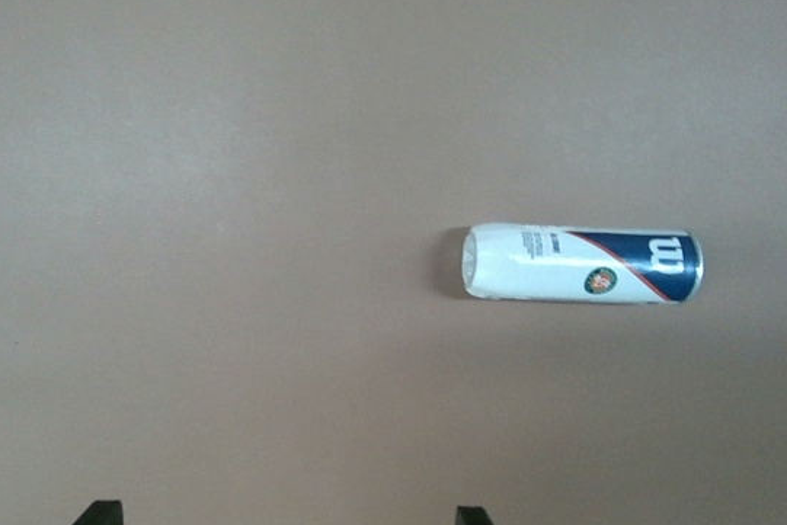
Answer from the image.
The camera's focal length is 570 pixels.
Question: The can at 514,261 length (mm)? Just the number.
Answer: 223

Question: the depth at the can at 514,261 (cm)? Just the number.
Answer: 53.3

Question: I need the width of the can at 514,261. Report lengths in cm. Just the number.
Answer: 7.0

